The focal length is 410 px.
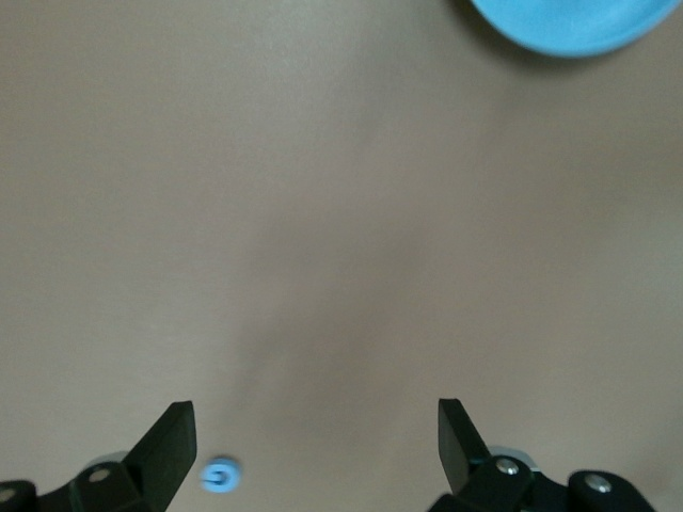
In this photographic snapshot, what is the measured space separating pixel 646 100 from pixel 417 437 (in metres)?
0.35

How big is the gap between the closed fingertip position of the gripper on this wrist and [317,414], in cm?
22.8

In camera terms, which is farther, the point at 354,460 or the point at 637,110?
the point at 354,460

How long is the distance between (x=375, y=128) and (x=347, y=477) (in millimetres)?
322

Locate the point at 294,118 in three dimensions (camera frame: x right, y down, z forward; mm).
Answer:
(-38, -105, 310)

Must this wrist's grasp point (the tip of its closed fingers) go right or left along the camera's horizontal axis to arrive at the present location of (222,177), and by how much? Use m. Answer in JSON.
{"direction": "left", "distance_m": 0.083}

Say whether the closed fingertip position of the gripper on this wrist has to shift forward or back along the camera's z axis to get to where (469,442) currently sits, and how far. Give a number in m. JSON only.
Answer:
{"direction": "back", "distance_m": 0.046}

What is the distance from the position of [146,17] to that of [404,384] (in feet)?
1.17

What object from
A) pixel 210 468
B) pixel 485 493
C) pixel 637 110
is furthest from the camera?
pixel 210 468

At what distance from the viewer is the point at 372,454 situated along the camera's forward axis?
39.3cm

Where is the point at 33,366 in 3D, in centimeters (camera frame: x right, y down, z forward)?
(-26.2, 9.2, 34.5)

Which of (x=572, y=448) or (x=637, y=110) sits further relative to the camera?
(x=572, y=448)

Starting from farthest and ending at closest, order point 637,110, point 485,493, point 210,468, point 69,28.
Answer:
1. point 210,468
2. point 637,110
3. point 69,28
4. point 485,493

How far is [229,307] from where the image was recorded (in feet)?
1.13

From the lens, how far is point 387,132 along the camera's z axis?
31.8cm

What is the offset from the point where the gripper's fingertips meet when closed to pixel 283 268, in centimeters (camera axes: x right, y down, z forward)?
(-3.9, -5.1, 17.5)

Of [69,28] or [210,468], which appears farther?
[210,468]

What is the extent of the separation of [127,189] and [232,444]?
0.24 metres

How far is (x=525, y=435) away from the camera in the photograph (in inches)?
15.77

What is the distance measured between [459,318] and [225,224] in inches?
8.41

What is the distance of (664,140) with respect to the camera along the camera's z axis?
336 mm

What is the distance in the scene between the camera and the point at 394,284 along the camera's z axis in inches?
13.76

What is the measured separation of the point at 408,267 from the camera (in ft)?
1.14

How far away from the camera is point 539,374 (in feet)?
1.26

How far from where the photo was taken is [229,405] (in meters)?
0.37

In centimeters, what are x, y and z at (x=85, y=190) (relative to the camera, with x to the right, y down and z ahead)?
(-19.7, -5.1, 31.3)

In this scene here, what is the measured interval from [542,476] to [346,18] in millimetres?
302
